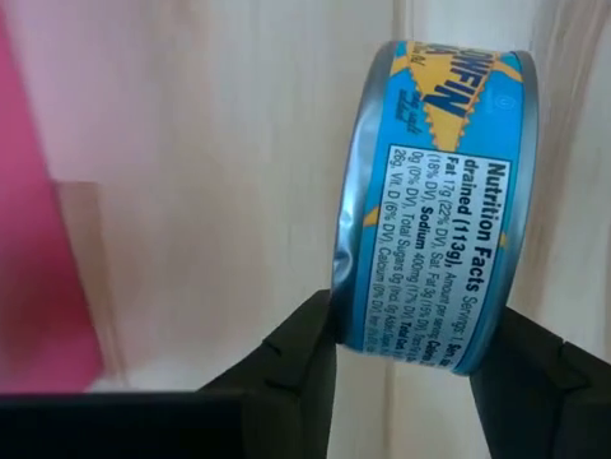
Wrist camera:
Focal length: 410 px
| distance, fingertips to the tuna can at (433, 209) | 1.6 in |
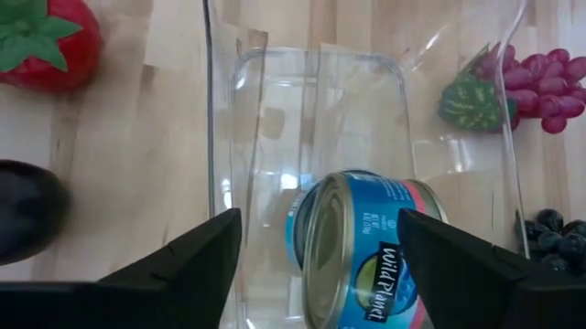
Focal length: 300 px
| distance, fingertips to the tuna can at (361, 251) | 0.8 in |
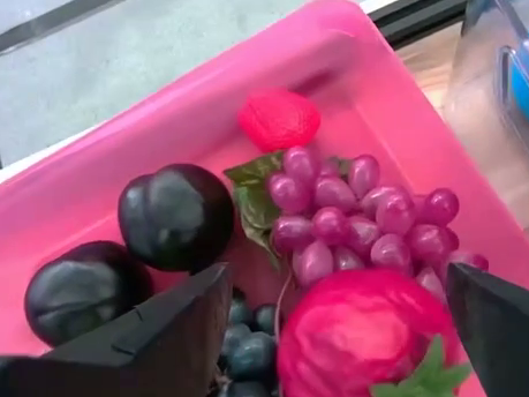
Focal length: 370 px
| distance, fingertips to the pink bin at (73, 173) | 6.1 in |
